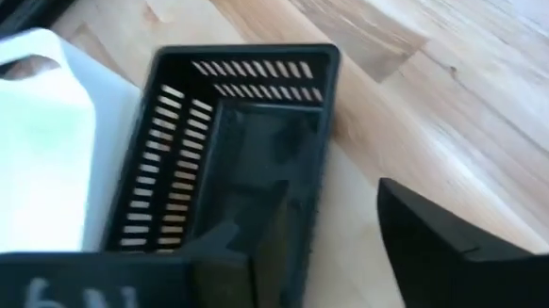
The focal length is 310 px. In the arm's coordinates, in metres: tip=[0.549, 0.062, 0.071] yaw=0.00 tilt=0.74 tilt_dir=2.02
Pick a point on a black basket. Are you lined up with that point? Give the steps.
Black basket: at (231, 135)
Spot straight below the gripper: (369, 207)
Offset right in the picture ≈ -0.091 m
Offset up in the picture ≈ 0.051 m
Picture right, in the arm's axes = (cos(yaw), sin(yaw)) = (cos(0.00), sin(0.00)) = (1.000, 0.000)
Picture up, in the arm's axes = (-sin(yaw), cos(yaw)) = (0.000, 1.000)
Move = offset right × picture right + offset up × picture up = -0.091 × (1.000, 0.000) + 0.051 × (0.000, 1.000) = (-0.091, 0.051) m
Target = tip + move = (0.549, 0.062) + (-0.091, 0.051) = (0.458, 0.113) m
Length of the move = √((-0.091)² + 0.051²) = 0.104 m
Lined up (within 0.02 m)? 0.104 ≥ 0.02, so no
